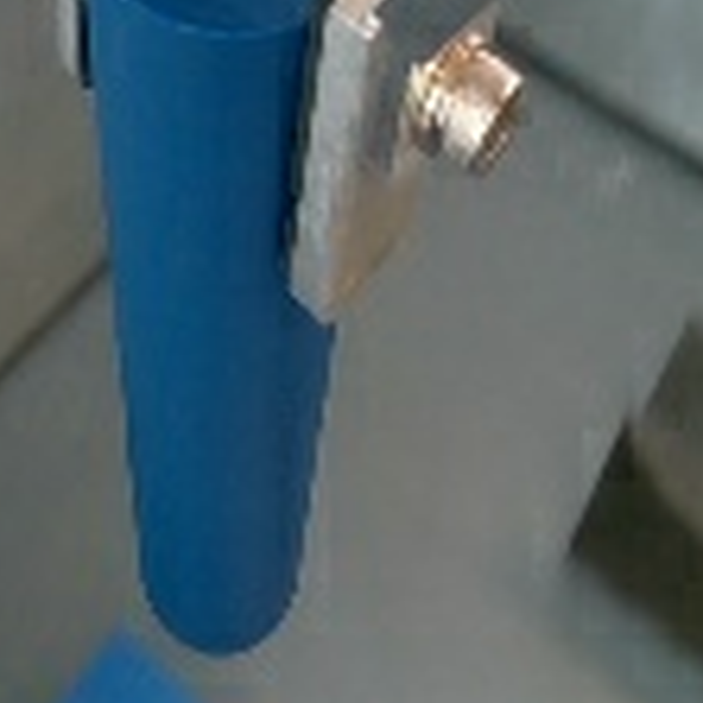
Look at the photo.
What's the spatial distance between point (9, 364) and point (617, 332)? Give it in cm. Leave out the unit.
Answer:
31.8
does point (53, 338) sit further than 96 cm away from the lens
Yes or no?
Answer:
No
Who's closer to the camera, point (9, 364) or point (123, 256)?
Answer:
point (123, 256)
